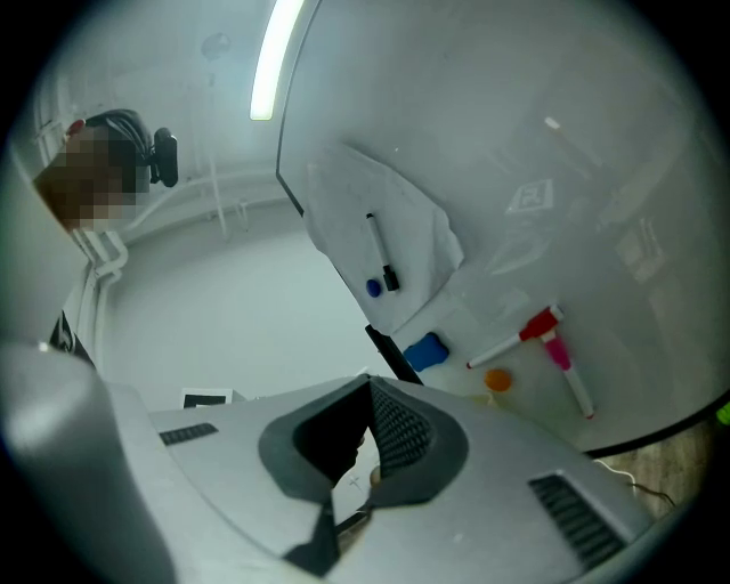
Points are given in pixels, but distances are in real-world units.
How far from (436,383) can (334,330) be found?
1.476 m

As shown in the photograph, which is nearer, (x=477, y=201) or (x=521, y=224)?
(x=521, y=224)

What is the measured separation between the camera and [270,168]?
1.760 m

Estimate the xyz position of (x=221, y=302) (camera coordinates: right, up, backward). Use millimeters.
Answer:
(-1389, -102, -1364)

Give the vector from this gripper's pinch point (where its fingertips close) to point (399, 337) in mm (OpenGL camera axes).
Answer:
(59, -18, -158)

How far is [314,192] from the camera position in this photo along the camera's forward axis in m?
0.293

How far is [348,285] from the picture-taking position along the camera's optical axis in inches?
12.98

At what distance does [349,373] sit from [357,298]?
4.468 ft

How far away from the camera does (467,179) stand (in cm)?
12.2

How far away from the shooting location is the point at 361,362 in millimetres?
1552

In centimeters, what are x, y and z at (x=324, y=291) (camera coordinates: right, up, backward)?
(-45.5, 0.8, -181.5)

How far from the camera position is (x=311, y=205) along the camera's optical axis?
0.318 meters

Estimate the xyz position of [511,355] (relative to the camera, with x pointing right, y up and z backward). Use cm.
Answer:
(14.3, -6.3, -13.6)

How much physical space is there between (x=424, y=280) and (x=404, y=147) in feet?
0.492

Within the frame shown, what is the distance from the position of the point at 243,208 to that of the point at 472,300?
2335 millimetres

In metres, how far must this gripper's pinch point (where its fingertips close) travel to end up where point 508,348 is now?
0.144

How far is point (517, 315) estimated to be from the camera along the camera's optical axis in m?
0.125

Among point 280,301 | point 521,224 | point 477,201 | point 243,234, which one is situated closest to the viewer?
point 521,224

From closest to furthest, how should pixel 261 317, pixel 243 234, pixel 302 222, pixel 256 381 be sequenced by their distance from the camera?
pixel 256 381 → pixel 261 317 → pixel 243 234 → pixel 302 222

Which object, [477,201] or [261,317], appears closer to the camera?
[477,201]

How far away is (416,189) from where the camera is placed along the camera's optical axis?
0.157m

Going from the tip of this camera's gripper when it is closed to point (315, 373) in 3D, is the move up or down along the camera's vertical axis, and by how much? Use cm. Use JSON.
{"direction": "down", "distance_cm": 64.6}

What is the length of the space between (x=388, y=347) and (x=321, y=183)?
1.024 feet

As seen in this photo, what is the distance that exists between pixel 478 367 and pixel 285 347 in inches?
60.58

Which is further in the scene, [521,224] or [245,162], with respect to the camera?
[245,162]

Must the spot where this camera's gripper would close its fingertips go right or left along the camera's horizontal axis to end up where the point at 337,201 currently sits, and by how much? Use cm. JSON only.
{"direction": "left", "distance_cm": 4.2}

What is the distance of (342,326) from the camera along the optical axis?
1675 mm
